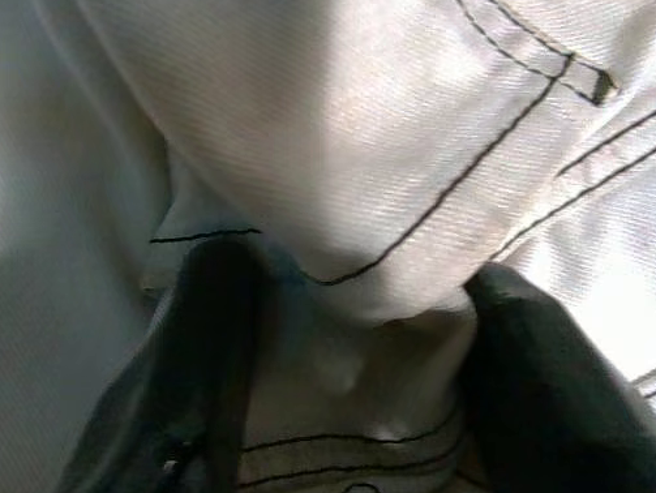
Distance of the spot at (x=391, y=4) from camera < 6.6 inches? yes
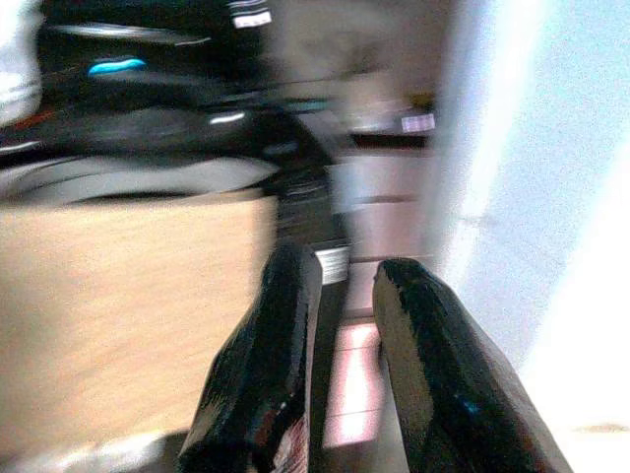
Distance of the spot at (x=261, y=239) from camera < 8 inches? no
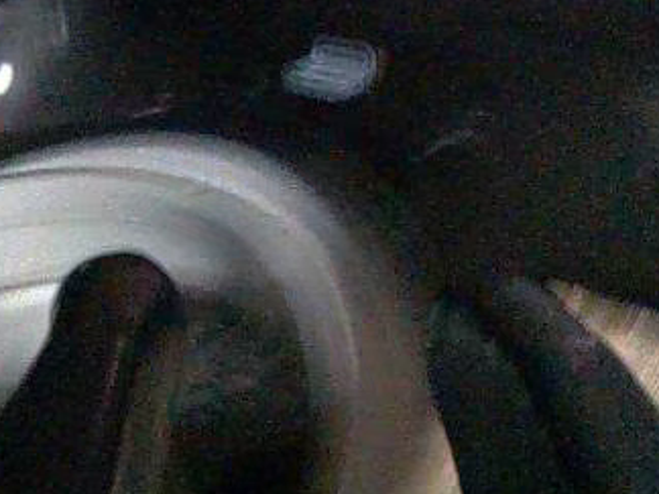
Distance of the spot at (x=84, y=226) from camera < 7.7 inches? no
